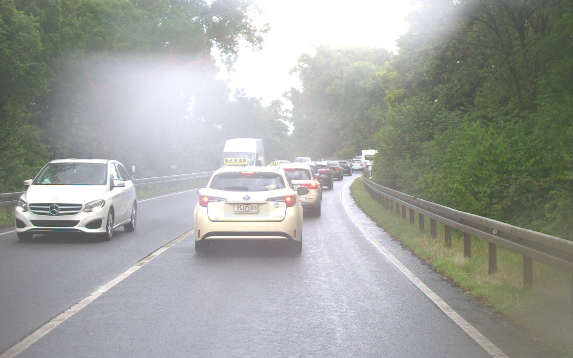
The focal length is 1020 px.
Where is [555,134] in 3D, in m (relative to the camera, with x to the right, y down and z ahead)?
(5.78, -0.86, 21.81)

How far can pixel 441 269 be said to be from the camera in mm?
14204

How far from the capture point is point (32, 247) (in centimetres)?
1768

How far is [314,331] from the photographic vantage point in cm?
917

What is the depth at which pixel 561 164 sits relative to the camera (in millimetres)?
18424

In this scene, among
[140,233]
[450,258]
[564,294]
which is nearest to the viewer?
[564,294]

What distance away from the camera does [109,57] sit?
153ft

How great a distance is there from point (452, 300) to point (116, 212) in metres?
10.0

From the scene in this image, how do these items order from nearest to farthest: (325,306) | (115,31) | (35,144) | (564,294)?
(325,306) → (564,294) → (35,144) → (115,31)

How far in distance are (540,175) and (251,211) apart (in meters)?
7.18

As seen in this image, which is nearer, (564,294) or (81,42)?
(564,294)

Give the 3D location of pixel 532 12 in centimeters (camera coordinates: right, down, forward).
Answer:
(756, -493, 3123)

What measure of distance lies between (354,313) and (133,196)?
37.5 feet

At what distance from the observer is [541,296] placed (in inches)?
439

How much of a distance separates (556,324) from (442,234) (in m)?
10.2

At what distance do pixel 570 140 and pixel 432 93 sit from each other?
24.4 m

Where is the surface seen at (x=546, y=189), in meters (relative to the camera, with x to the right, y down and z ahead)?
(5.03, 0.26, 19.61)

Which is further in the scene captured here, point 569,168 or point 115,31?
point 115,31

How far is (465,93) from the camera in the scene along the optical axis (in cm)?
4331

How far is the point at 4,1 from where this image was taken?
3170 cm

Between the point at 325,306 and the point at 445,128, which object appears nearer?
the point at 325,306

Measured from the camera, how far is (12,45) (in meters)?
31.3

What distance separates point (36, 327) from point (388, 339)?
321cm
